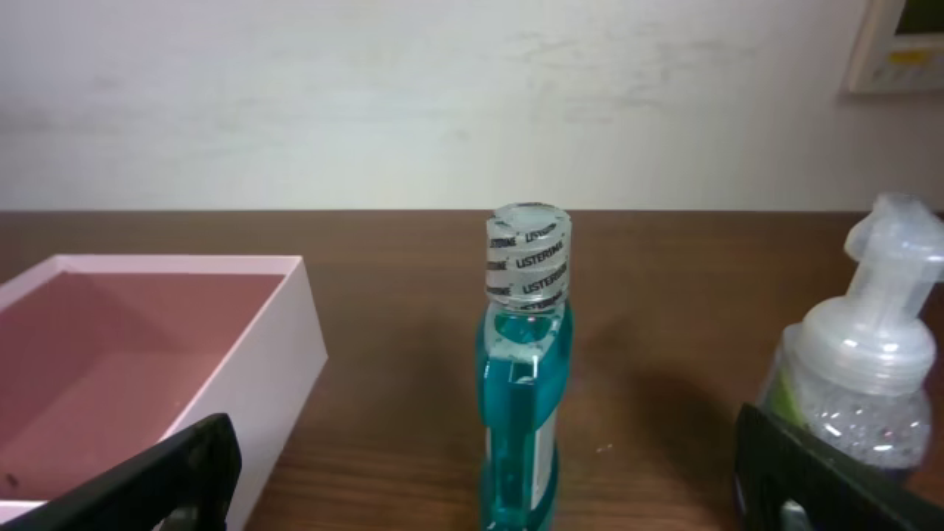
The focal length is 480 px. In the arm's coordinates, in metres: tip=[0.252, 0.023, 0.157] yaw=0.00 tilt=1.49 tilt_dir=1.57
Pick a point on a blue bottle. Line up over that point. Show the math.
Blue bottle: pixel (525, 331)
Spot straight below the gripper: below the picture
Gap right in the picture ~ 0.018 m
Gap up in the picture ~ 0.064 m
Picture right, in the arm's axes = (cos(yaw), sin(yaw)) = (cos(0.00), sin(0.00)) = (1.000, 0.000)
Picture up, in the arm's axes = (-sin(yaw), cos(yaw)) = (0.000, 1.000)
Move = gap right * picture right + gap up * picture up = 0.018 * (1.000, 0.000) + 0.064 * (0.000, 1.000) = (0.018, 0.064) m
Target = tip + move = (0.252, 0.023) + (0.018, 0.064) = (0.270, 0.087) m
Distance to move = sqrt(0.018**2 + 0.064**2) = 0.066 m
Already lined up (within 0.02 m)? 0.066 >= 0.02, so no
